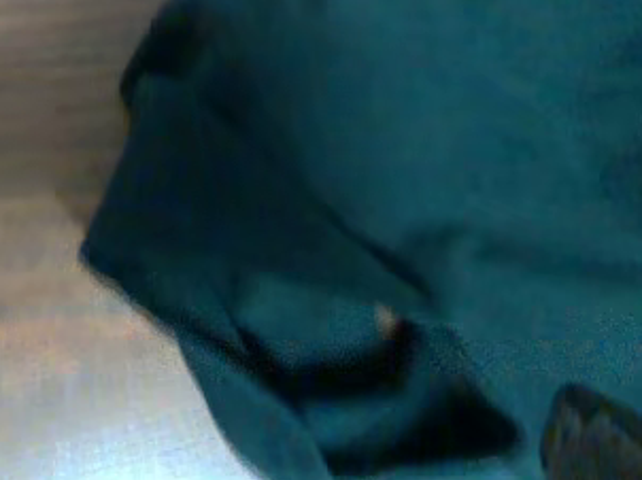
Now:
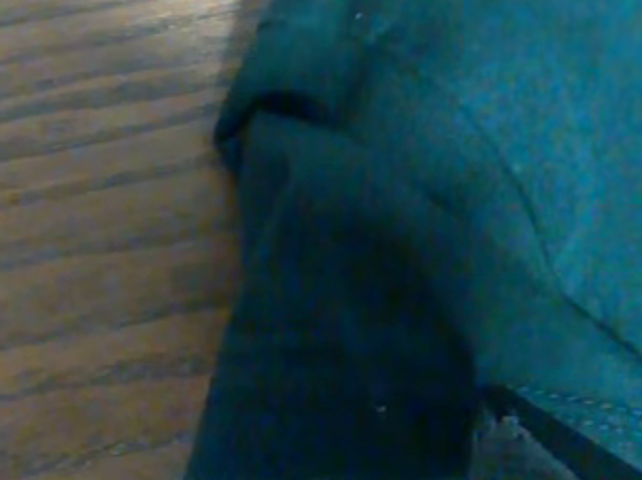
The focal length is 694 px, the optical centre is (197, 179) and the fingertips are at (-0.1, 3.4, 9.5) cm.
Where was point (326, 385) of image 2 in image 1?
[158, 213]
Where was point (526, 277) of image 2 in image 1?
[278, 171]
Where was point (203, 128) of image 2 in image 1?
[115, 82]
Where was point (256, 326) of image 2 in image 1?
[127, 175]
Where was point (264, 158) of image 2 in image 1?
[142, 97]
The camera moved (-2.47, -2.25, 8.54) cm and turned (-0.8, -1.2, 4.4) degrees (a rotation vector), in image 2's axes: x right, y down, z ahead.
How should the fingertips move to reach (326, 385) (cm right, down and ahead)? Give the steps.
Same point in image 1: (158, 213)
Lens distortion: small
Corrected for the turn = (158, 213) rotated by (0.8, 1.2, -4.4) degrees = (175, 206)
Parallax in y = 206 - 385 = -179 px
Pixels from centre = 206 - 179 = 27 px
Depth = (focal length * move down - pixels from centre * move ahead) / parallax = (694 * (-2.25) - 27 * 8.54) / (-179) = (-1561.5 - 230.58) / (-179) = -1792.08 / (-179) = 10.0 cm
Right of the camera = (x - centre x) * depth / focal length = (326 - 197) * 10.0 / 694 = 1.9 cm
Down from the camera = (y - centre y) * depth / focal length = (385 - 179) * 10.0 / 694 = 3.0 cm
From the fingertips = (right, down, depth) - fingertips = (1.9, 3.0, 10.0) - (-0.1, 3.4, 9.5) = (2.0, -0.4, 0.5) cm
Would closing now pinch that exact spot? maybe
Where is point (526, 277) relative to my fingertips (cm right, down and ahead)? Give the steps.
Same point in image 1: (278, 171)
Lens distortion: small
Corrected for the turn = (278, 171) rotated by (0.8, 1.2, -4.4) degrees = (292, 155)
Parallax in x = 292 - 526 = -234 px
Pixels from centre = 292 - 197 = 95 px
Depth = (focal length * move right - pixels from centre * move ahead) / parallax = (694 * (-2.47) - 95 * 8.54) / (-234) = (-1714.18 - 811.3) / (-234) = -2525.48 / (-234) = 10.8 cm
Right of the camera = (x - centre x) * depth / focal length = (526 - 197) * 10.8 / 694 = 5.1 cm
Down from the camera = (y - centre y) * depth / focal length = (277 - 179) * 10.8 / 694 = 1.5 cm
From the fingertips = (right, down, depth) - fingertips = (5.1, 1.5, 10.8) - (-0.1, 3.4, 9.5) = (5.2, -1.9, 1.3) cm
Would closing now pinch that exact spot? no
